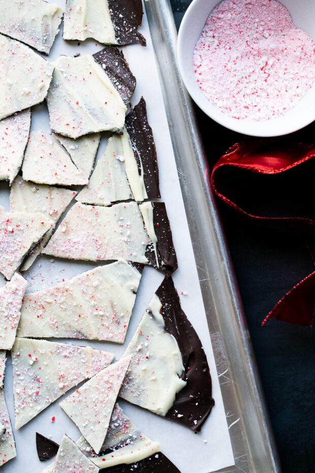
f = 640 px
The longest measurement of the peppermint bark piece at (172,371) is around 11 cm.
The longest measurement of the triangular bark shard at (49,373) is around 7 cm.
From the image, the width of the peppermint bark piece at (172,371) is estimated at 6 cm.
